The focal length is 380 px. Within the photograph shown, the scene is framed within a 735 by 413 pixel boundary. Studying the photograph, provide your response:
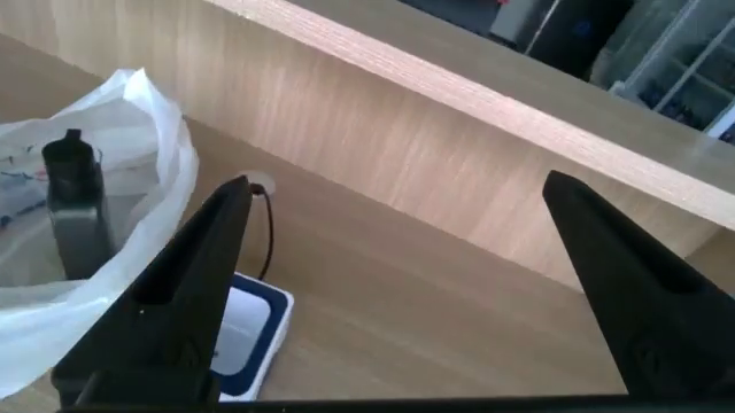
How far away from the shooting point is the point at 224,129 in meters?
0.53

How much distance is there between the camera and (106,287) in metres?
0.25

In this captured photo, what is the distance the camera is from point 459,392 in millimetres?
353

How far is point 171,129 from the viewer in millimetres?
348

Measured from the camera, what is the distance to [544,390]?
0.38 metres

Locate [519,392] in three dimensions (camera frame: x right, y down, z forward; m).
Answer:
(0.159, 0.198, 0.375)

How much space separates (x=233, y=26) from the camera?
439mm

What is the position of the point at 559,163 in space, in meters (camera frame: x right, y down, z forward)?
(0.211, -0.041, 0.398)

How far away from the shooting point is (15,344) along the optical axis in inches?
8.18

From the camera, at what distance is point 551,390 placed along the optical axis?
15.19 inches

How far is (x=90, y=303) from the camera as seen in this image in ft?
0.78
